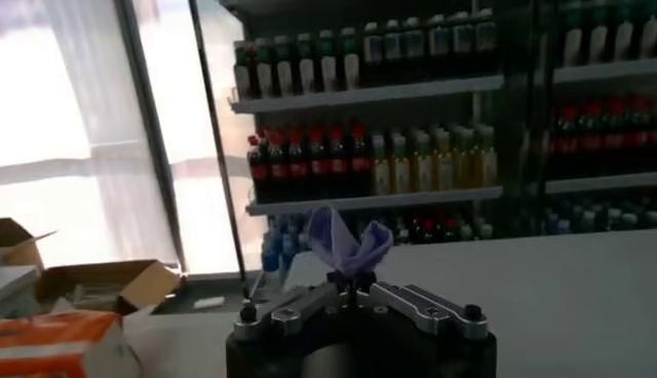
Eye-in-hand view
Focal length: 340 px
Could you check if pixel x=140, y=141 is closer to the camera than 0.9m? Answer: no
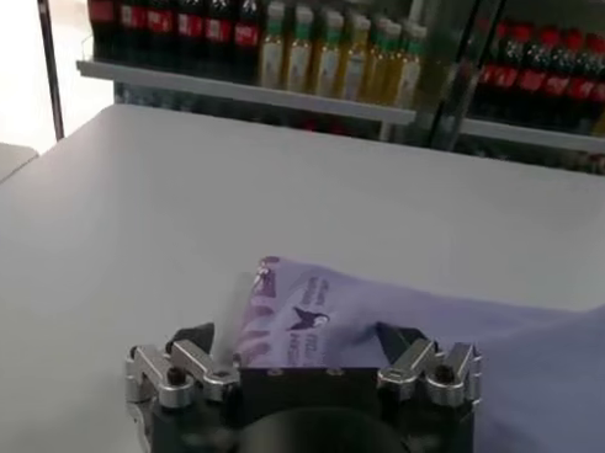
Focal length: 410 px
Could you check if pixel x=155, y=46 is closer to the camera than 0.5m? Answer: no
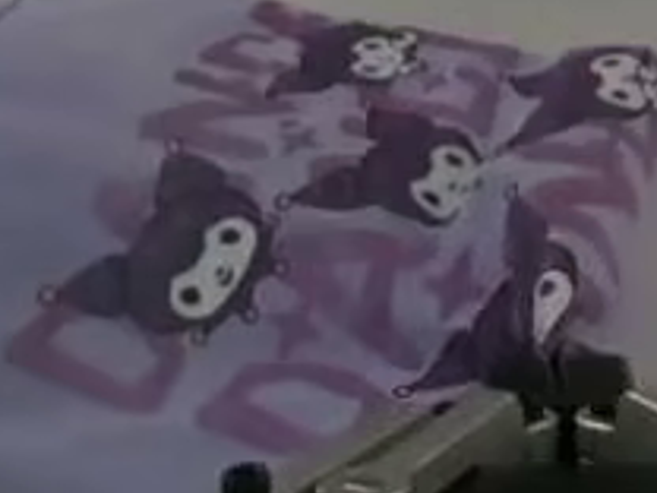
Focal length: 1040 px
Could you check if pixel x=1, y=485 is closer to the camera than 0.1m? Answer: no
